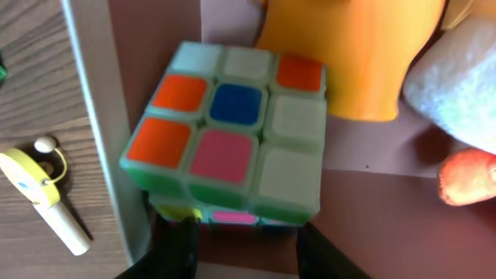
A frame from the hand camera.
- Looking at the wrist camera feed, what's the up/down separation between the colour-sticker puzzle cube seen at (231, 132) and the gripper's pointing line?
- 1.6in up
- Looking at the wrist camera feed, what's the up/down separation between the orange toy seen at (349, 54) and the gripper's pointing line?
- 2.4in up
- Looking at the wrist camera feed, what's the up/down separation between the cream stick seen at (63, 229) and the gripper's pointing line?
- 3.1in down
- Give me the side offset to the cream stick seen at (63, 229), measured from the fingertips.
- 5.8in to the left
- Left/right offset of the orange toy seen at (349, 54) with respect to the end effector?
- 1.4in to the right
